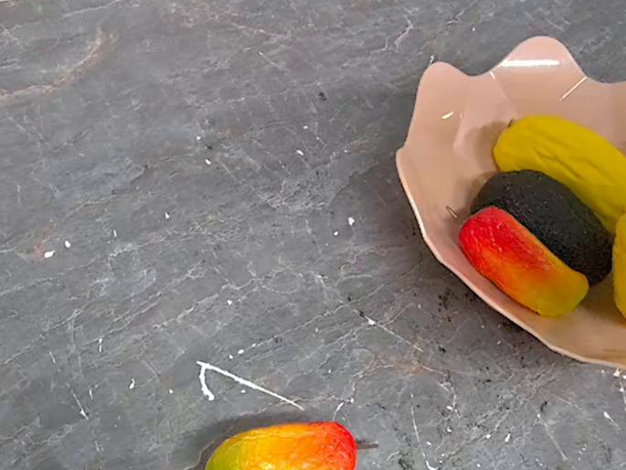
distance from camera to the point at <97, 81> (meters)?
approx. 0.498 m
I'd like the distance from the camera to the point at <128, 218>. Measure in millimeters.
approx. 422 mm
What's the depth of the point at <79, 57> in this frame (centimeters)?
approx. 51.2 cm
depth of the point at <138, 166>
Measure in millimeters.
approx. 451 mm
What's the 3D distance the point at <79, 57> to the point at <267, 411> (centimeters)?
approx. 33.2 cm
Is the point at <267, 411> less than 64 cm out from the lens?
yep
